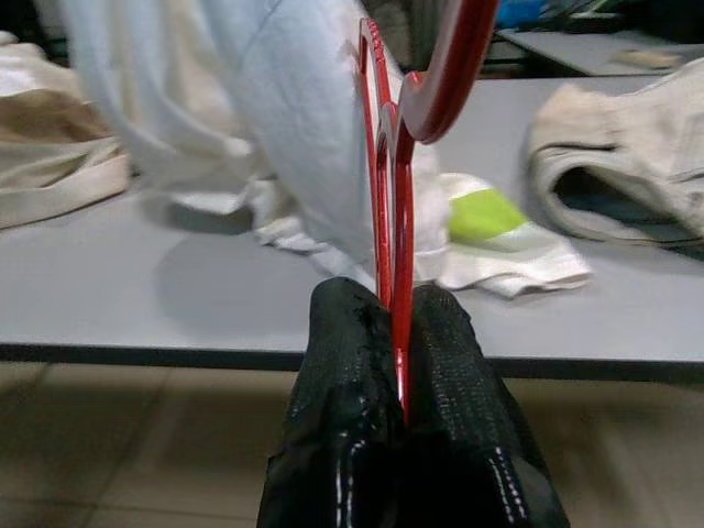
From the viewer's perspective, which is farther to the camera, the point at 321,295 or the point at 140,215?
the point at 140,215

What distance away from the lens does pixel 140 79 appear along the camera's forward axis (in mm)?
265

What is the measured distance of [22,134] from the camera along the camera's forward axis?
1.361ft

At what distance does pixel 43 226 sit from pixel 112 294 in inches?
5.91

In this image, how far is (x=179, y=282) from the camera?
0.968 feet

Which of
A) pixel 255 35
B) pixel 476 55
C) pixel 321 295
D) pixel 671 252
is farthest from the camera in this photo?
pixel 671 252

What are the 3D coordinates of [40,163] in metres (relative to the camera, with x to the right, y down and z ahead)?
(-0.290, -0.087, 0.401)

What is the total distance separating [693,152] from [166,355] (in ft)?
1.50

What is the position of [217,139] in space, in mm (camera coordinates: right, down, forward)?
(-90, -78, 287)

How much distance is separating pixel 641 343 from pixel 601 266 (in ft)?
0.24

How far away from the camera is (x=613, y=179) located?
1.019ft

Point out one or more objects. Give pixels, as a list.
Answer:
- hanger (386, 165)

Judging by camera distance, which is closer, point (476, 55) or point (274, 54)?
point (476, 55)

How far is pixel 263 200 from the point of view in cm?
32.5

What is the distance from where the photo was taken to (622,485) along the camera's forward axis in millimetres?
860

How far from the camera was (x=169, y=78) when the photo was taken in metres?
0.26

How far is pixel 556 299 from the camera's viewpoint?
0.888 feet

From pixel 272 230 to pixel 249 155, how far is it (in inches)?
2.28
